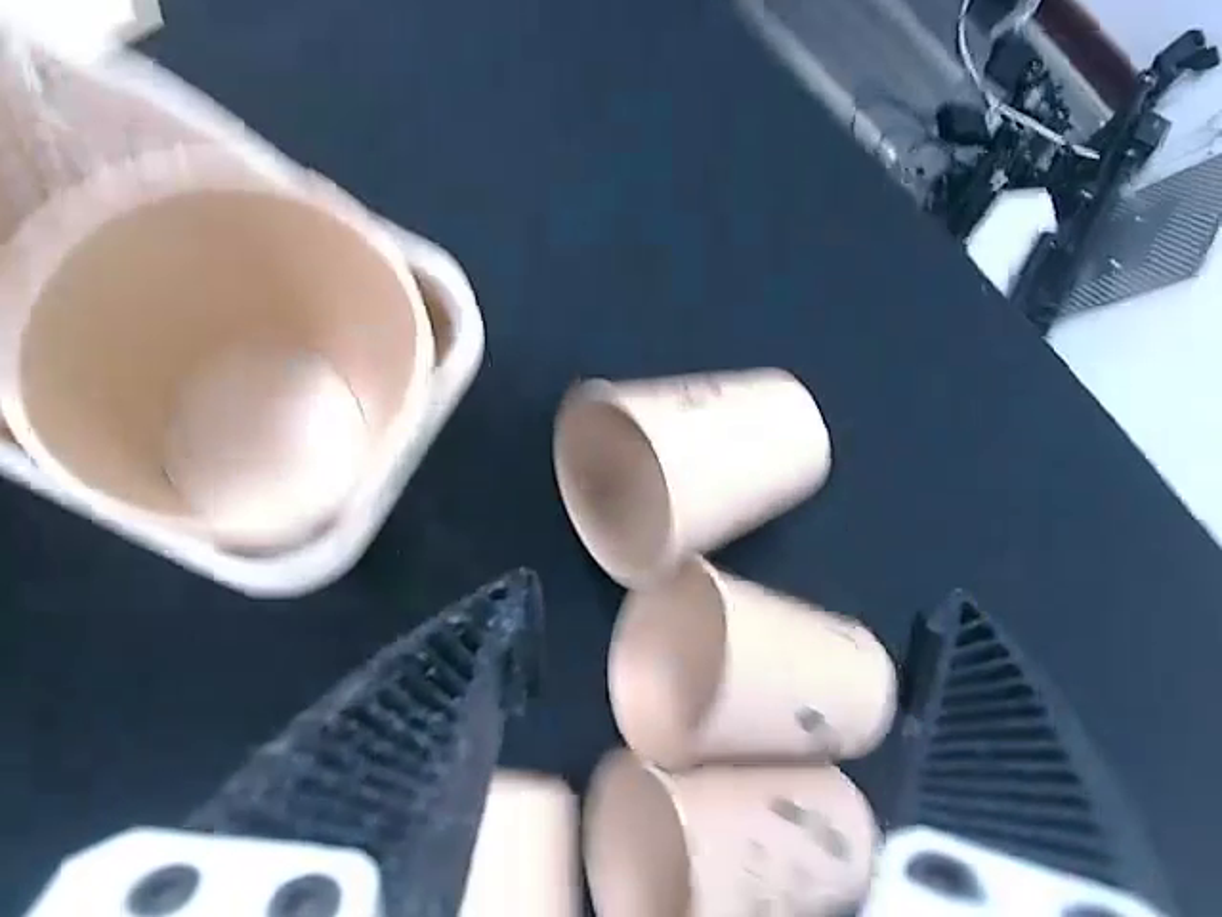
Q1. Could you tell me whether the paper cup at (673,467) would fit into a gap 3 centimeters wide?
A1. no

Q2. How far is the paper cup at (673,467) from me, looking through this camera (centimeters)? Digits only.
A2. 30.2

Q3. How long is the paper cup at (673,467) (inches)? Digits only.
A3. 4.3

